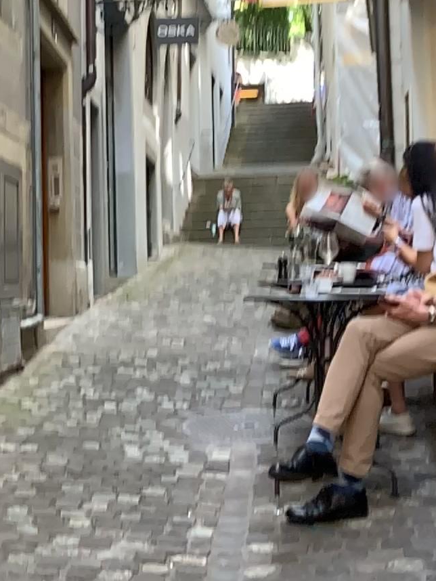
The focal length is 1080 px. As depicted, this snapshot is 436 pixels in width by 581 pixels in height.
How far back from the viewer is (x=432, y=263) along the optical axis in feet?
15.9

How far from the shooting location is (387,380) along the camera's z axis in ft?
12.7

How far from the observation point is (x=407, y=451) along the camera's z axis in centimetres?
459

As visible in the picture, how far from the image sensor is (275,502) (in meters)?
3.97

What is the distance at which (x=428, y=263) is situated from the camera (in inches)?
192

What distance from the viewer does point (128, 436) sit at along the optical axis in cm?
503
